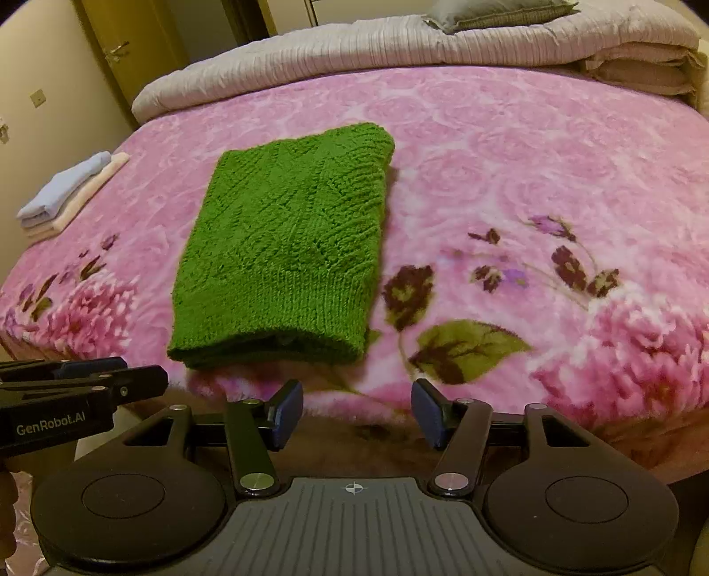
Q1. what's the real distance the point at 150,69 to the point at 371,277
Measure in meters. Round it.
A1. About 2.25 meters

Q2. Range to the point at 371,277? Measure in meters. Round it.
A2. About 0.26 meters

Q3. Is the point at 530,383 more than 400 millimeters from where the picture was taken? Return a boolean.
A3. False

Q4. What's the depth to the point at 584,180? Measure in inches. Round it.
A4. About 12 inches

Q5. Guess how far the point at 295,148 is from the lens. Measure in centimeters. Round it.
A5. About 35 centimeters

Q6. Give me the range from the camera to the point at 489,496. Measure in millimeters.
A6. About 49 millimeters

